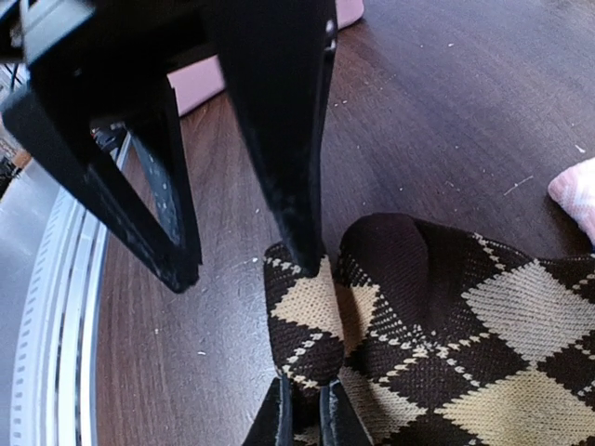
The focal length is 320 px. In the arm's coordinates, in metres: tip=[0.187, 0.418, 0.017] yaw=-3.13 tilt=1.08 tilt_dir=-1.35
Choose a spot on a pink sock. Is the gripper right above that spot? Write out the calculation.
Pink sock: pixel (571, 190)
Going straight down, the gripper lands at: (320, 392)
Error right in the picture ~ 0.111 m
Error up in the picture ~ 0.052 m
Picture right, in the arm's axes = (cos(yaw), sin(yaw)) = (cos(-3.13), sin(-3.13)) = (-1.000, -0.012)
Picture up, in the arm's axes = (-sin(yaw), cos(yaw)) = (0.012, -1.000)
Move = error right * picture right + error up * picture up = 0.111 * (-1.000, -0.012) + 0.052 * (0.012, -1.000) = (-0.110, -0.053) m
New position = tip + move = (0.187, 0.418) + (-0.110, -0.053) = (0.077, 0.365) m
Length of the move = sqrt((-0.110)**2 + (-0.053)**2) = 0.122 m
Lined up (within 0.02 m)? 0.122 >= 0.02, so no
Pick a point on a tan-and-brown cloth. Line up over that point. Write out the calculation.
Tan-and-brown cloth: pixel (456, 336)
Going straight down, the gripper lands at: (320, 392)
Error right in the picture ~ 0.049 m
Error up in the picture ~ 0.010 m
Picture right, in the arm's axes = (cos(yaw), sin(yaw)) = (cos(-3.13), sin(-3.13)) = (-1.000, -0.012)
Picture up, in the arm's axes = (-sin(yaw), cos(yaw)) = (0.012, -1.000)
Move = error right * picture right + error up * picture up = 0.049 * (-1.000, -0.012) + 0.010 * (0.012, -1.000) = (-0.049, -0.011) m
New position = tip + move = (0.187, 0.418) + (-0.049, -0.011) = (0.138, 0.407) m
Length of the move = sqrt((-0.049)**2 + (-0.011)**2) = 0.050 m
Lined up before moving (within 0.02 m)? 0.050 >= 0.02, so no
